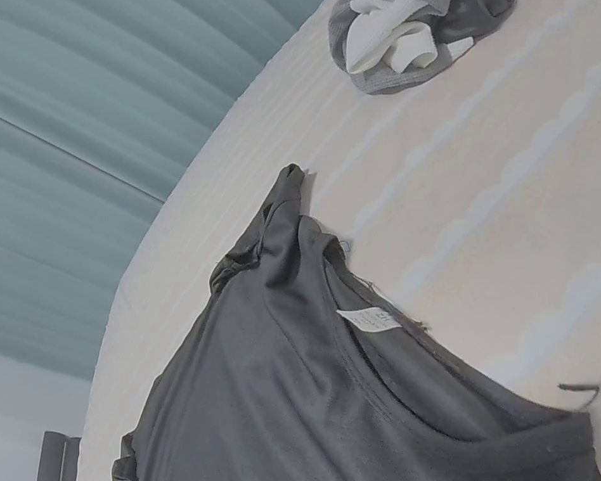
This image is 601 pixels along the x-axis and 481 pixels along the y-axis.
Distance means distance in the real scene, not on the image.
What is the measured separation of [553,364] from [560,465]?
0.041 m

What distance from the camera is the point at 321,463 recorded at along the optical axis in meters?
0.154

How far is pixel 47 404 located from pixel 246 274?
2.567m

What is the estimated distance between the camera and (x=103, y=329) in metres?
1.996

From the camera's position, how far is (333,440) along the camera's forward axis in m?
0.153

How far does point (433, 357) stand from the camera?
13.9 centimetres

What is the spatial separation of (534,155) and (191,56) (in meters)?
1.494

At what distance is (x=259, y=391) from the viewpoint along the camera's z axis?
22.9 cm

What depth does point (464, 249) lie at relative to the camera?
164 millimetres

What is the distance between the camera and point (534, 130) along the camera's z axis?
0.549 ft

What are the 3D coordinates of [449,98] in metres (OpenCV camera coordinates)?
(0.112, -0.117, 0.244)

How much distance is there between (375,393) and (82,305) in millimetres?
2233

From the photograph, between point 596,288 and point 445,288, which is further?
point 445,288

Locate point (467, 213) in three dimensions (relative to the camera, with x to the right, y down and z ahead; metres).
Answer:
(0.093, -0.019, 0.175)

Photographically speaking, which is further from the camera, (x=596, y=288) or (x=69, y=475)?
(x=69, y=475)

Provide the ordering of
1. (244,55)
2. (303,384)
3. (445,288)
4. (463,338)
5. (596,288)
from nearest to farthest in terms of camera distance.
(596,288), (463,338), (445,288), (303,384), (244,55)

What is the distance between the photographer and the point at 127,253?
69.32 inches

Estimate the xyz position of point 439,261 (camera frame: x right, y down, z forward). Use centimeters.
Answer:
(7.6, 0.9, 17.3)

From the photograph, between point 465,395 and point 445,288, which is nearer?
point 465,395

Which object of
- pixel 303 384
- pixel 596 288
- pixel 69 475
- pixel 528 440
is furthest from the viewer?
pixel 69 475

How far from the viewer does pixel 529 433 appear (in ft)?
0.272

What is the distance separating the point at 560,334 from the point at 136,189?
5.766ft

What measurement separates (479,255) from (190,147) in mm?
1574
